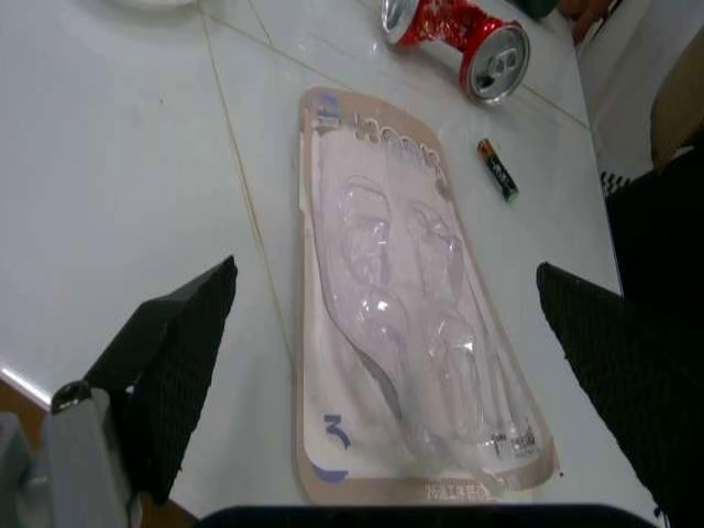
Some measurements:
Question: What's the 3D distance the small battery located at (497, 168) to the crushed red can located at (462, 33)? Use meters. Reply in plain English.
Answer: Looks like 0.103 metres.

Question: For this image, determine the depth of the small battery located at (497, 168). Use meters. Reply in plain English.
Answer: About 0.276 metres from the camera.

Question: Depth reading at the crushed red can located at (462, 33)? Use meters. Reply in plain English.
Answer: Around 0.311 metres.

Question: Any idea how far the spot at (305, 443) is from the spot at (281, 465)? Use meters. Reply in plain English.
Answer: Estimated: 0.011 metres.

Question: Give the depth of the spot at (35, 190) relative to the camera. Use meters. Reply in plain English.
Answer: 0.152 metres from the camera.

